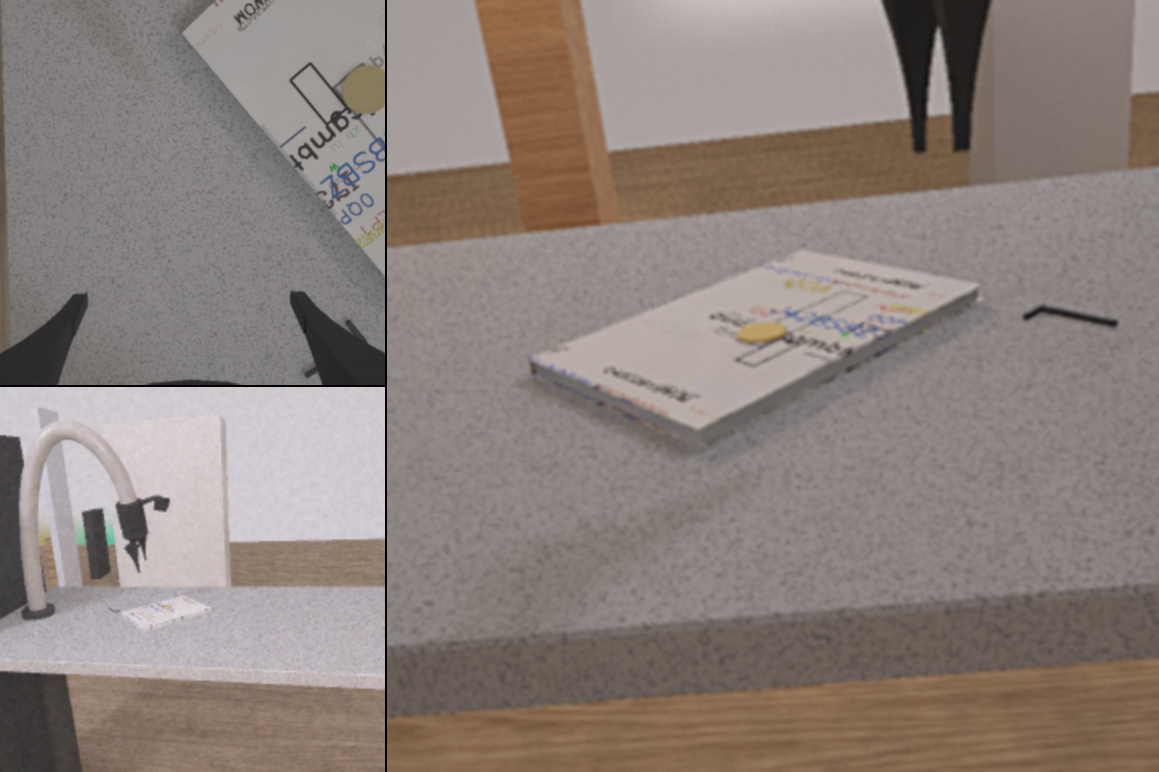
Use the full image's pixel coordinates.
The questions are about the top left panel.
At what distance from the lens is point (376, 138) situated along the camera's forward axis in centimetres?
24.8

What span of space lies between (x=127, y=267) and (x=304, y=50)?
0.171 m

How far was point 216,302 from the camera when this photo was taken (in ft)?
0.967

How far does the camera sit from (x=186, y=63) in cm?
26.8

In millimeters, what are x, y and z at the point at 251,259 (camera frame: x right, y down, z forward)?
(37, 41, 285)

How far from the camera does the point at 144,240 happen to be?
29.6cm

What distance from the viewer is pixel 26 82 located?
28.9cm

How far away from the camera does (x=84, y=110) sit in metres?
0.286

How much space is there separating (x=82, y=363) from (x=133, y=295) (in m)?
0.065

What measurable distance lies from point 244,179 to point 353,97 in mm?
76

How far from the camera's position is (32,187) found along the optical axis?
30.3 cm

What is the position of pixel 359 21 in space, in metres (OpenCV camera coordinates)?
(0.087, -0.089, 0.238)

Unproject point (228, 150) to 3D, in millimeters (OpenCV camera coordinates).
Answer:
(21, -25, 274)

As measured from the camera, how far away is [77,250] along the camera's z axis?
0.306 m

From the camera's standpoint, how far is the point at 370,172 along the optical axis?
252 mm
